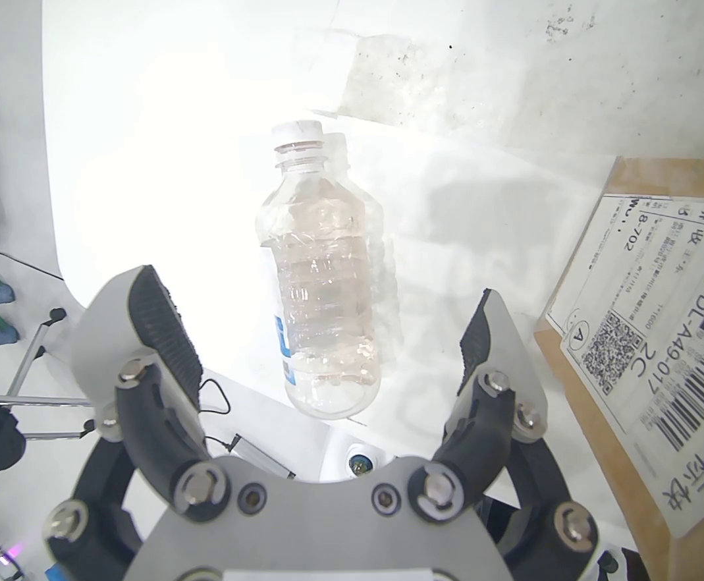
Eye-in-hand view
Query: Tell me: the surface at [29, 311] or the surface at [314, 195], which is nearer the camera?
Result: the surface at [314, 195]
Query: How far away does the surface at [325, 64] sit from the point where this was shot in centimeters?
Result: about 18.6 centimeters
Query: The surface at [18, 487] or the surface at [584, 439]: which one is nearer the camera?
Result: the surface at [584, 439]
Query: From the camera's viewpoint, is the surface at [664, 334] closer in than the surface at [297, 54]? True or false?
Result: true
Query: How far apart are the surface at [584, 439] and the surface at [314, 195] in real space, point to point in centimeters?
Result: about 25.4 centimeters
